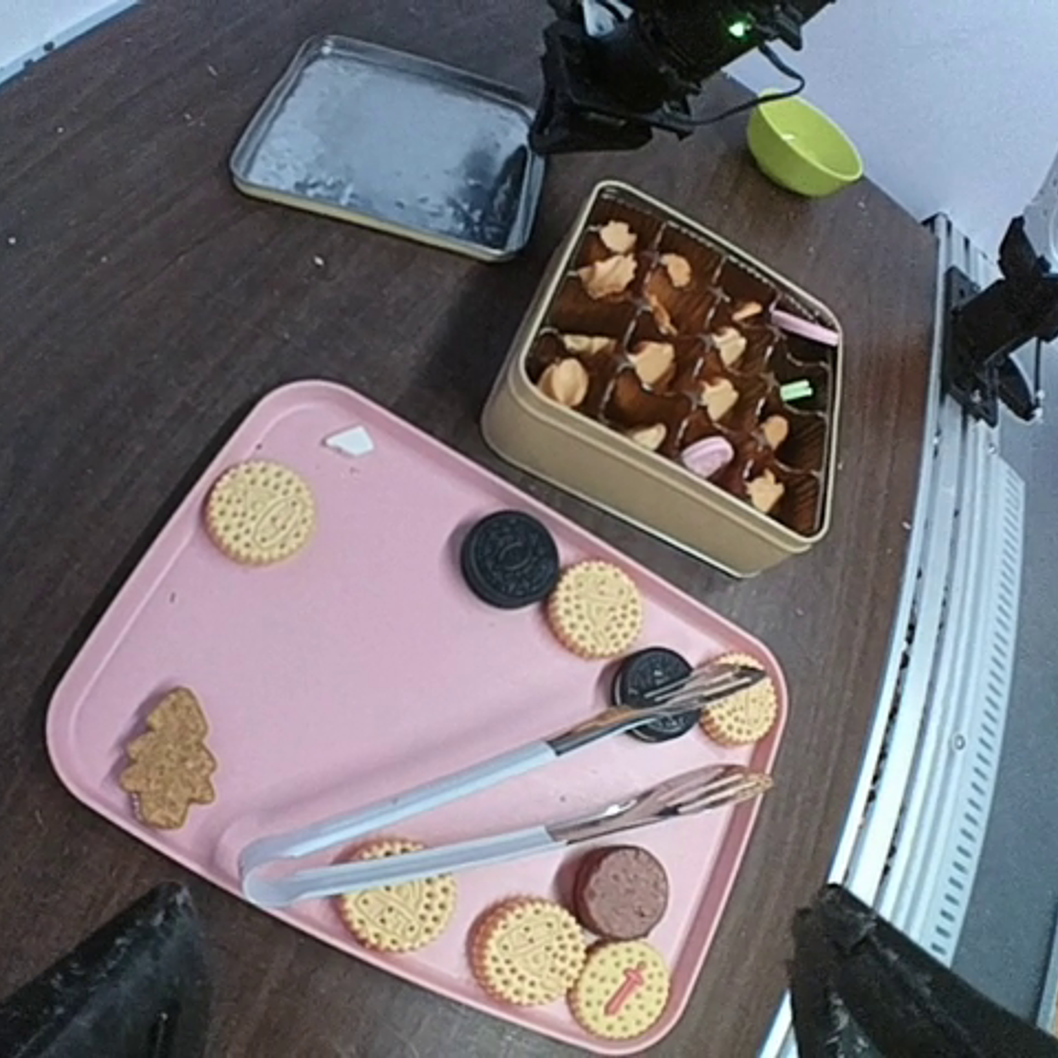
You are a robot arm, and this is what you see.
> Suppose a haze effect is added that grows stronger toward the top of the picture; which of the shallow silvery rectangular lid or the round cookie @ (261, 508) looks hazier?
The shallow silvery rectangular lid
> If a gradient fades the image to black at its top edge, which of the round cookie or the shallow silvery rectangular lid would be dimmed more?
The shallow silvery rectangular lid
